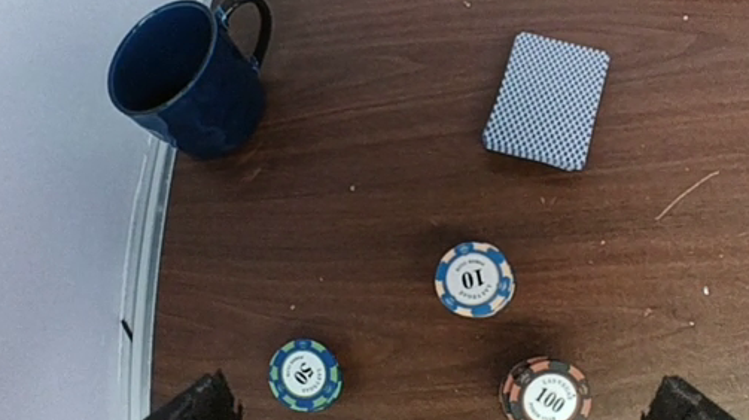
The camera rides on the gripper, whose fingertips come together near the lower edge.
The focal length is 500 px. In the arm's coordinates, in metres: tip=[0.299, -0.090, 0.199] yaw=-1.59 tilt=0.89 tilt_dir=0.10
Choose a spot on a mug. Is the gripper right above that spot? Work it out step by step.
Mug: pixel (215, 119)
Going straight down, the gripper lands at: (485, 391)
Error right in the picture: about -0.169 m
Error up in the picture: about 0.162 m
Picture right, in the arm's axes = (cos(yaw), sin(yaw)) = (cos(-1.59), sin(-1.59)) = (-0.019, -1.000)
Picture up, in the arm's axes = (-sin(yaw), cos(yaw)) = (1.000, -0.019)
Move = error right * picture right + error up * picture up = -0.169 * (-0.019, -1.000) + 0.162 * (1.000, -0.019) = (0.165, 0.166) m
Target = tip + move = (0.299, -0.090) + (0.165, 0.166) = (0.464, 0.076) m
Distance to move = sqrt(0.165^2 + 0.166^2) = 0.234 m
Lined up (within 0.02 m)? 0.234 >= 0.02, so no
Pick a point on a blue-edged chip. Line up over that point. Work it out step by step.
Blue-edged chip: pixel (304, 368)
Going straight down, the gripper lands at: (485, 391)
Error right in the picture: about -0.099 m
Error up in the picture: about 0.011 m
Picture right, in the arm's axes = (cos(yaw), sin(yaw)) = (cos(-1.59), sin(-1.59)) = (-0.019, -1.000)
Picture up, in the arm's axes = (-sin(yaw), cos(yaw)) = (1.000, -0.019)
Move = error right * picture right + error up * picture up = -0.099 * (-0.019, -1.000) + 0.011 * (1.000, -0.019) = (0.013, 0.099) m
Target = tip + move = (0.299, -0.090) + (0.013, 0.099) = (0.312, 0.009) m
Distance to move = sqrt(0.013^2 + 0.099^2) = 0.100 m
Lined up before the move (within 0.02 m)? 0.100 >= 0.02, so no
